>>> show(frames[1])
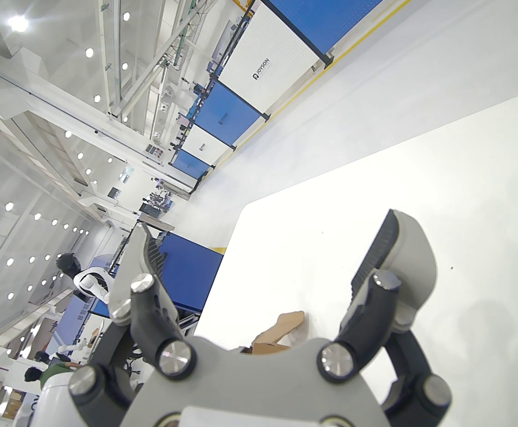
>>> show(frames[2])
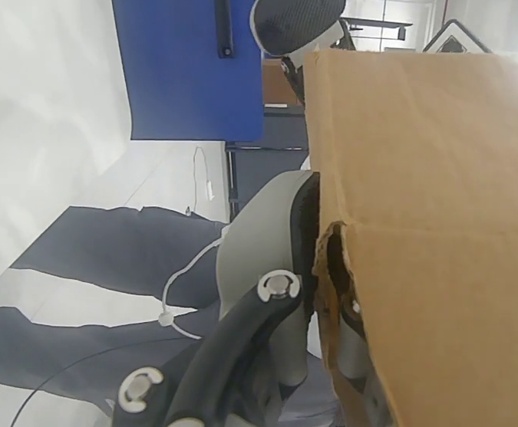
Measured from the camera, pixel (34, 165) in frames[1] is four hundred five centimetres away.
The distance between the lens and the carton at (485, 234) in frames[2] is seven centimetres.
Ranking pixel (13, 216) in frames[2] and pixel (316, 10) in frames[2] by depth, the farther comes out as pixel (13, 216) in frames[2].
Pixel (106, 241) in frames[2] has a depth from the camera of ninety-three centimetres.
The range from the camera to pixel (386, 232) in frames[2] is eight centimetres.
